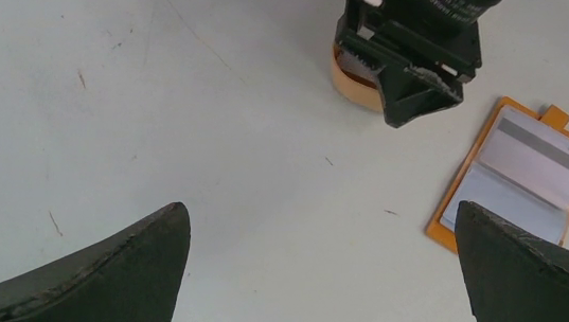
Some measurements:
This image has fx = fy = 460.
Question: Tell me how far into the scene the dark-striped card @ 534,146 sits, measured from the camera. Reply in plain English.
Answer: About 390 mm from the camera.

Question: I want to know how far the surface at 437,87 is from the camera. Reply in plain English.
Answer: It's 303 mm away.

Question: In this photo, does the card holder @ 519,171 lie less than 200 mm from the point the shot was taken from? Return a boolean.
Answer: false

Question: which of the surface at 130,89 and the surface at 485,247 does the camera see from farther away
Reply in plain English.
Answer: The surface at 130,89 is the farther one.

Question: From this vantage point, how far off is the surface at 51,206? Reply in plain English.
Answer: Roughly 412 mm from the viewpoint.

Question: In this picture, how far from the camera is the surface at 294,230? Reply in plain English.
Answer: Approximately 391 mm.

